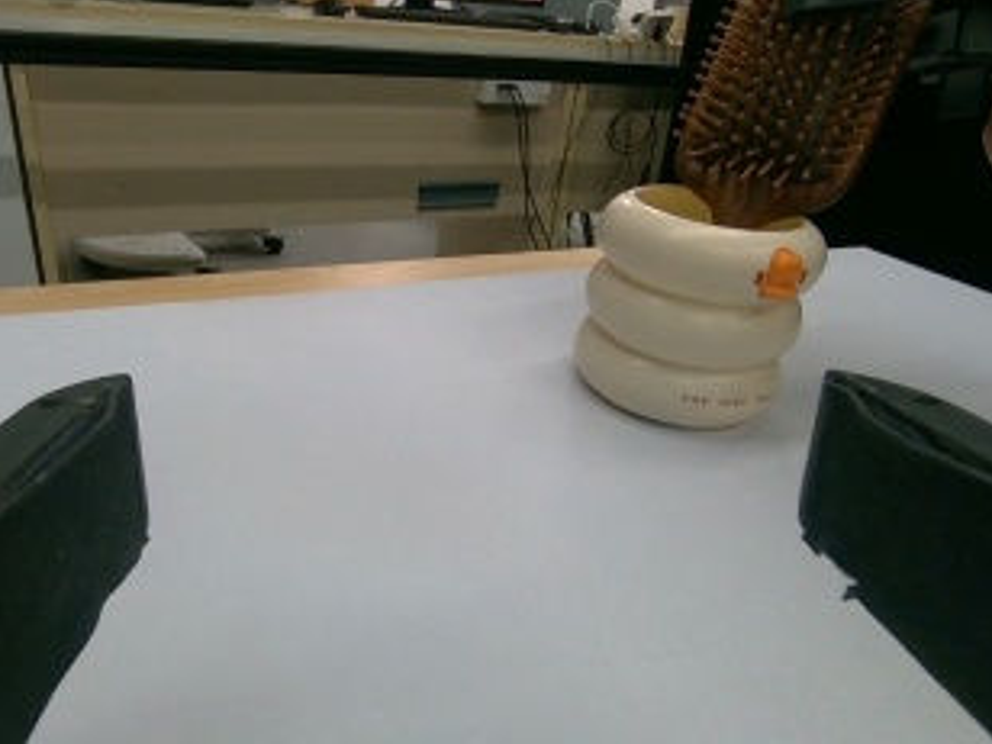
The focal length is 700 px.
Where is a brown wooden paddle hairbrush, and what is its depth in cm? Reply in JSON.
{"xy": [781, 114], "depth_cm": 32.1}
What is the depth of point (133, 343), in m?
0.377
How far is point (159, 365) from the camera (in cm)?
35.6
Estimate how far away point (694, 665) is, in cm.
21.6
